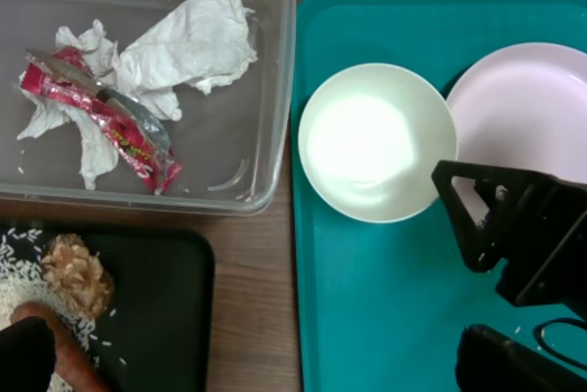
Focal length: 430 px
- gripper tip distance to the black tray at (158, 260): 0.263 m.
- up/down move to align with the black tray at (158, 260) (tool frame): 0.131 m down.
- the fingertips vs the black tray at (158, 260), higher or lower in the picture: Lower.
